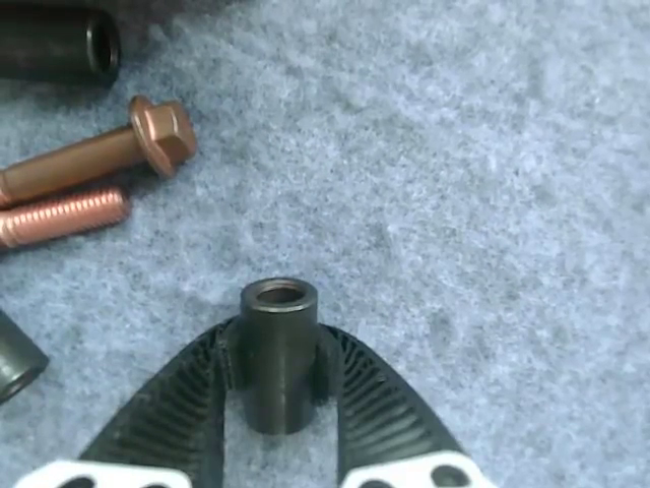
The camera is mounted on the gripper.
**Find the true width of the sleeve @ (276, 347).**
0.9in

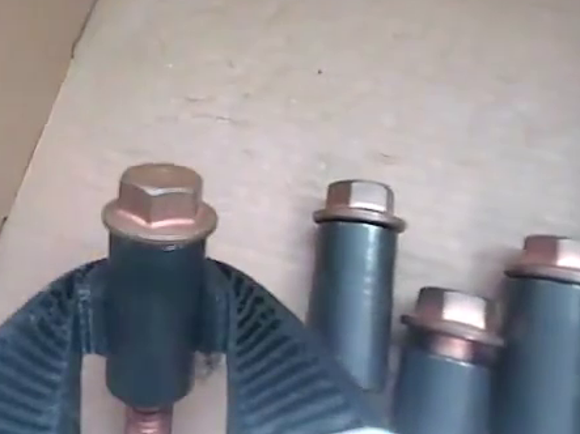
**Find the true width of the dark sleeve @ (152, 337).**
0.7in

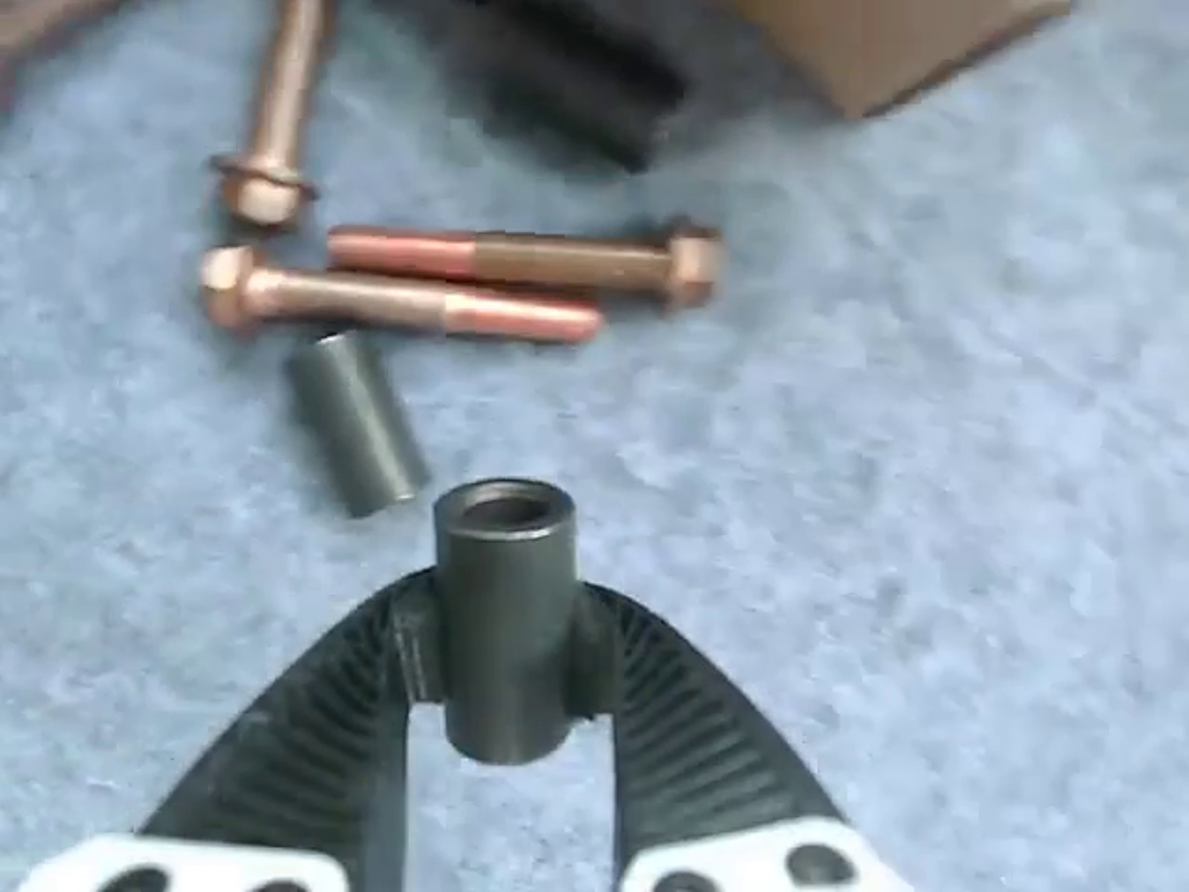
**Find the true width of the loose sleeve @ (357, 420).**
0.7in

